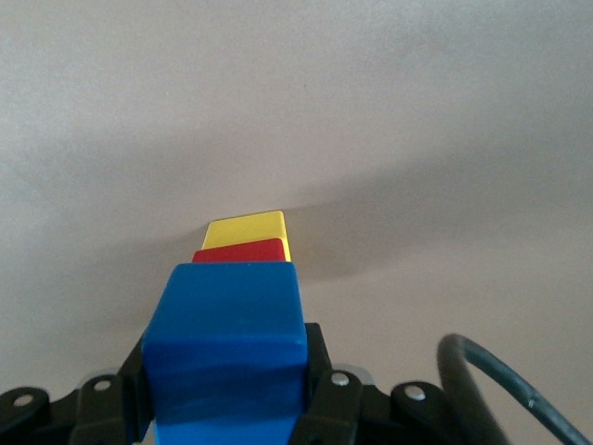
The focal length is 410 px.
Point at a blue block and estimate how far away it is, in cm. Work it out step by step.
Pixel: (225, 347)
Edges: (142, 353), (306, 353)
Apparent size = 306 - 142 = 164 px
Real size ≈ 4.8 cm
Depth = focal length × real size / apparent size = 410 × 4.8 / 164 = 12.0 cm
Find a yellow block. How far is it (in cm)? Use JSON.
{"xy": [267, 224], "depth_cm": 25.3}
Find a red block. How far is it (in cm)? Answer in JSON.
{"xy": [262, 250], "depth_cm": 21.3}
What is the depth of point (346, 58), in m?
0.24
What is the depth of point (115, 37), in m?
0.24
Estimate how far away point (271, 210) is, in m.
0.27
